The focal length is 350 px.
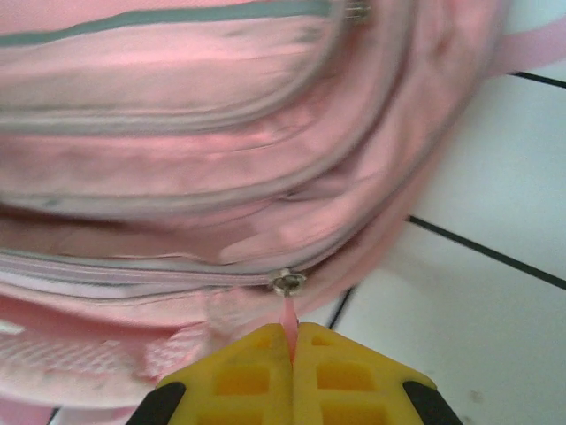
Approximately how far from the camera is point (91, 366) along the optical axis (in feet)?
0.509

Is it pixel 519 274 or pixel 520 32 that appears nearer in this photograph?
pixel 519 274

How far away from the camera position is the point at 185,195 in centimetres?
16.4

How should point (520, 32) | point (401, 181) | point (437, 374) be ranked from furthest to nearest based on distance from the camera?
point (520, 32) → point (401, 181) → point (437, 374)

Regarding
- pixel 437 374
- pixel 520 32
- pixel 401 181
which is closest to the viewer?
pixel 437 374

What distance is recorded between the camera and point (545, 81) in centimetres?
17.9

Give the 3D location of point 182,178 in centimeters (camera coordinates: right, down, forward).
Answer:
(-4.8, -1.8, 16.8)

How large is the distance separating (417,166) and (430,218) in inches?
1.00

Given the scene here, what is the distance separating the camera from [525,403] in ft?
0.439

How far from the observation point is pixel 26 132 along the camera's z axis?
184mm

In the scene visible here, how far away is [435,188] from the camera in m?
0.172

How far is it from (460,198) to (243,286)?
11.1cm

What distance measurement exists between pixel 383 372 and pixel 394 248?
106 millimetres

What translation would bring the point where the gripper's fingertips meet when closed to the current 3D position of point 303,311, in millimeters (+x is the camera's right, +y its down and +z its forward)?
(8, 9, 68)

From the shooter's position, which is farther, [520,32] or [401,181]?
[520,32]

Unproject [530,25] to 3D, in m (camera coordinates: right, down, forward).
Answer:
(0.138, -0.106, 0.193)

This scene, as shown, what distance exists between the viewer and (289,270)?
153 millimetres

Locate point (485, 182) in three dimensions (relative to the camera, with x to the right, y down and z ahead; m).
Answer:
(0.098, -0.016, 0.167)

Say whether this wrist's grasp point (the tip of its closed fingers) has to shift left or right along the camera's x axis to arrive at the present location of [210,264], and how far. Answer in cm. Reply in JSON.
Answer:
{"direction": "left", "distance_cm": 3.4}

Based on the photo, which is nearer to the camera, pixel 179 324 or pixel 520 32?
pixel 179 324

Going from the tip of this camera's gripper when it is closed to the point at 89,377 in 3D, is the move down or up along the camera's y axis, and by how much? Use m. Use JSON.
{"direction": "down", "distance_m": 0.037}

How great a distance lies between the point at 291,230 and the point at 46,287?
112 mm

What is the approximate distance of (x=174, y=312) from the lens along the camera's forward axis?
15.8 cm

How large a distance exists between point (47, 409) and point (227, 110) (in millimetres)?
174

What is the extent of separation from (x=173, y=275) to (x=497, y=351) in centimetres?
14.0

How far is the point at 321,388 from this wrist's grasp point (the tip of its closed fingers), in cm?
2.5

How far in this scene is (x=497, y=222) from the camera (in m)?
0.160
